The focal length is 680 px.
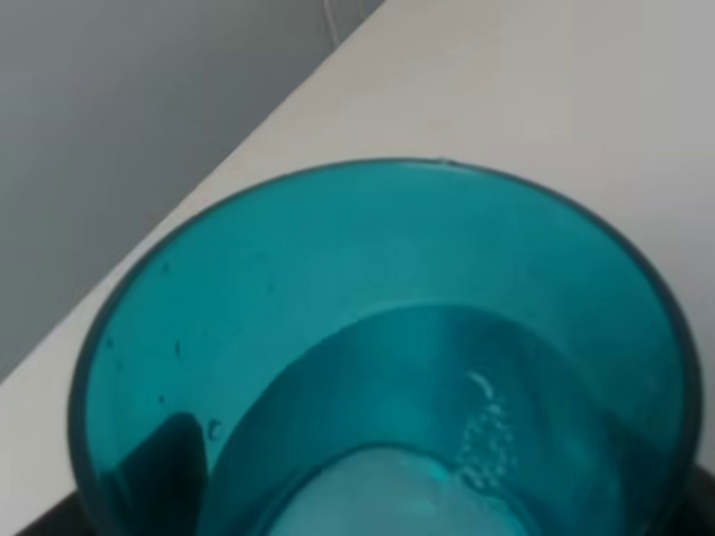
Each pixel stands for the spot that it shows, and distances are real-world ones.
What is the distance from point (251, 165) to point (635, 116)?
0.188 metres

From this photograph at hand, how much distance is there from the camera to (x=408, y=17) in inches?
17.76

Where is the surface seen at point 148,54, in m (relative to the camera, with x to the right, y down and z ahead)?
(-0.137, -0.138, 0.451)

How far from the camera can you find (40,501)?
0.227 m

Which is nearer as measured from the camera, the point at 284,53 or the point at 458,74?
the point at 458,74

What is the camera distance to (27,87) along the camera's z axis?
0.395m

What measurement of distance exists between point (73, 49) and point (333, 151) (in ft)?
0.600

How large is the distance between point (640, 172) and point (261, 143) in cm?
19.6

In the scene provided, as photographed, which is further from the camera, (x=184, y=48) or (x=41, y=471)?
(x=184, y=48)

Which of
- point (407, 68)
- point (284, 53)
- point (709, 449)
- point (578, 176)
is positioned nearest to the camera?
point (709, 449)

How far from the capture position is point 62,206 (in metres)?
0.432

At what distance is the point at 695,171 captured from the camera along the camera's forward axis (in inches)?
10.55

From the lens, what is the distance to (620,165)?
0.283 meters

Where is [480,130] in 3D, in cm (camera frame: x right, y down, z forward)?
(6.0, -6.5, 32.9)

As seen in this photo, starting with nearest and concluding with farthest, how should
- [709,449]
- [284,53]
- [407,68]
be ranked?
1. [709,449]
2. [407,68]
3. [284,53]

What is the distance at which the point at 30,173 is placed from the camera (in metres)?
0.411

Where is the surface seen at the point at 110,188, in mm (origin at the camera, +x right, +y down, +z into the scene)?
(-164, -51, 454)

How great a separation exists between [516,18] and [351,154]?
0.491 feet

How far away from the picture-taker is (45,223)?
0.426 meters

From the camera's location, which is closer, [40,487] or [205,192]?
[40,487]

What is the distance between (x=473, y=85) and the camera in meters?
0.363

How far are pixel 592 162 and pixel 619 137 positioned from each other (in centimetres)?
2.0

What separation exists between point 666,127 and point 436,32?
17.7 centimetres
